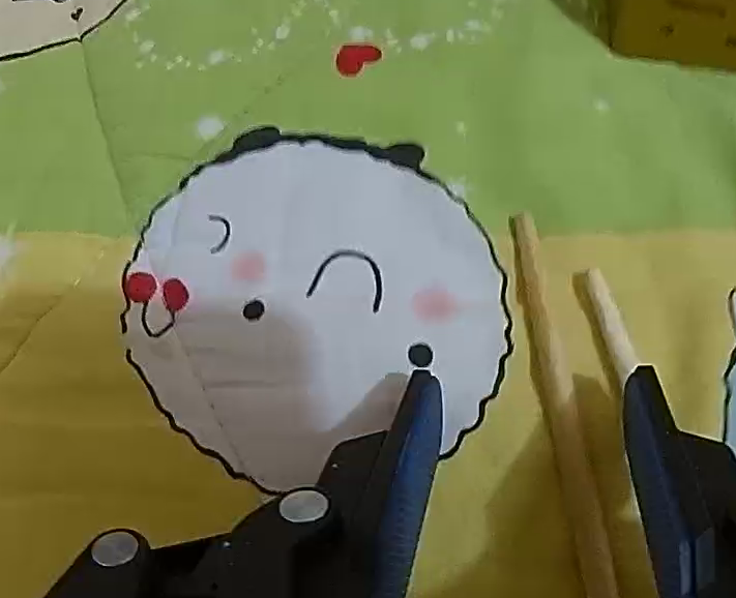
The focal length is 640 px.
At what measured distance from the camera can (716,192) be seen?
0.491 ft

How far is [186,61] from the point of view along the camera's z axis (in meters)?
0.194

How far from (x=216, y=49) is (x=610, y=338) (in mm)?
151

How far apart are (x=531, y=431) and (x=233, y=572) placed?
7.5 centimetres

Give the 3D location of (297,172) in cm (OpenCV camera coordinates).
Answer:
(-1.9, -3.3, 16.6)

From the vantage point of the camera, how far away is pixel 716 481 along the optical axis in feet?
0.256

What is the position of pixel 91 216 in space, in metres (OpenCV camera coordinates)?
(-0.078, -0.020, 0.166)

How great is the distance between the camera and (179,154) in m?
0.174

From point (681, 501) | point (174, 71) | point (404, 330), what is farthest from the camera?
point (174, 71)

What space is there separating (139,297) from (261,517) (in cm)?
8.7

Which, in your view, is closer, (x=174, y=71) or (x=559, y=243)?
(x=559, y=243)

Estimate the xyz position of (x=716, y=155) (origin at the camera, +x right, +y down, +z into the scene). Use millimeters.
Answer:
(96, -39, 155)

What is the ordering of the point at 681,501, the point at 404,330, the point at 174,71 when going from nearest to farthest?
1. the point at 681,501
2. the point at 404,330
3. the point at 174,71

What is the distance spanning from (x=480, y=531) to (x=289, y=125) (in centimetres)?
11.8

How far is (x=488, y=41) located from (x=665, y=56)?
0.058 m

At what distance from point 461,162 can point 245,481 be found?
9.5 cm

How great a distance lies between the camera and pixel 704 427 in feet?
0.397

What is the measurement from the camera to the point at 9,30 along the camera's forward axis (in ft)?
0.711

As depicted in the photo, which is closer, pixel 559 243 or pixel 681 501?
pixel 681 501

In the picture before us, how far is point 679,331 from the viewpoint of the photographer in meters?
0.133

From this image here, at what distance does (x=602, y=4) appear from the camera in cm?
19.1

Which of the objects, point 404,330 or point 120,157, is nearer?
point 404,330

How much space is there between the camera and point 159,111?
0.603ft
